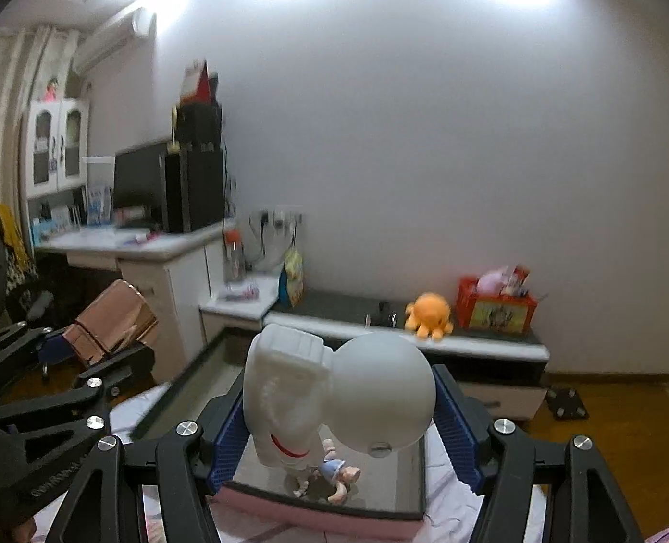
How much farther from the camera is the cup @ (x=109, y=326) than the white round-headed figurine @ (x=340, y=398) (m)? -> approx. 0.043 m
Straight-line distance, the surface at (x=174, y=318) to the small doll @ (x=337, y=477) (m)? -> approx. 1.015 m
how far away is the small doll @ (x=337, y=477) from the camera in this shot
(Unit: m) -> approx. 0.205 m
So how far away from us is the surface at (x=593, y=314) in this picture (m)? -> approx. 1.126 m
